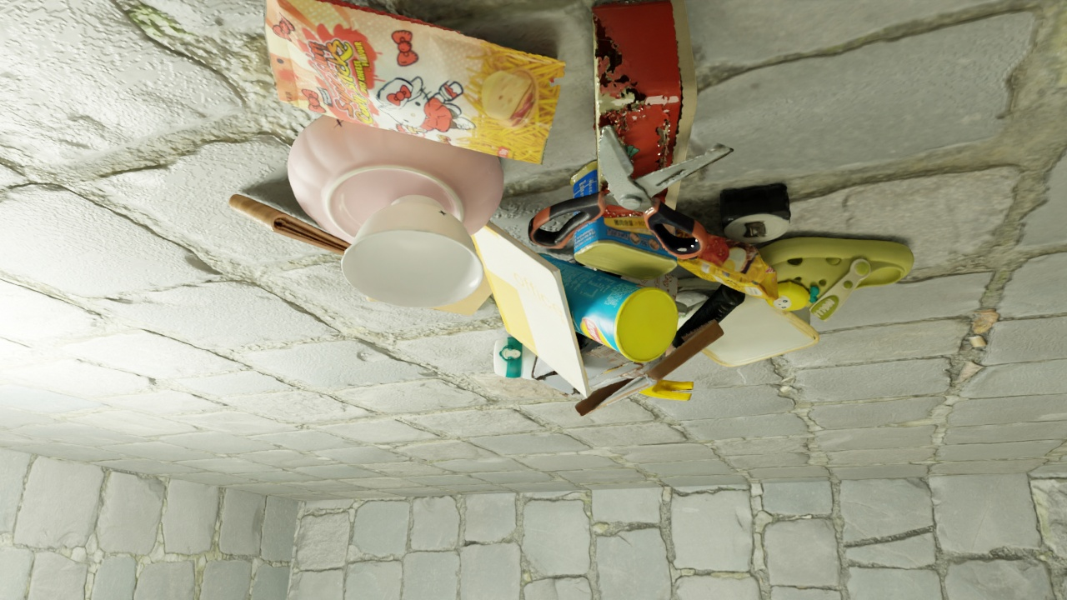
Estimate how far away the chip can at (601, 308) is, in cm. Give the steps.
Opposite edges: (542, 256), (671, 296)
Actual size across the view ≈ 14.0 cm
Size in pixels = √((671 - 542)² + (296 - 256)²) = 135 px
Focal length ≈ 760 px
Distance = focal length · actual size / size in pixels = 760 · 14.0 / 135 = 78.8 cm
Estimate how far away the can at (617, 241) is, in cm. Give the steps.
Opposite edges: (573, 175), (656, 277)
Actual size across the view ≈ 12.3 cm
Size in pixels = √((656 - 573)² + (277 - 175)²) = 132 px
Distance = focal length · actual size / size in pixels = 760 · 12.3 / 132 = 70.8 cm
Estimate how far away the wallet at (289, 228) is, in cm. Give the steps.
Opposite edges: (229, 199), (344, 251)
Actual size across the view ≈ 12.6 cm
Size in pixels = √((344 - 229)² + (251 - 199)²) = 126 px
Distance = focal length · actual size / size in pixels = 760 · 12.6 / 126 = 76.0 cm
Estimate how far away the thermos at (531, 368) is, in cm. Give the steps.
Opposite edges: (493, 360), (636, 366)
Actual size across the view ≈ 21.6 cm
Size in pixels = √((636 - 493)² + (366 - 360)²) = 143 px
Distance = focal length · actual size / size in pixels = 760 · 21.6 / 143 = 114.8 cm
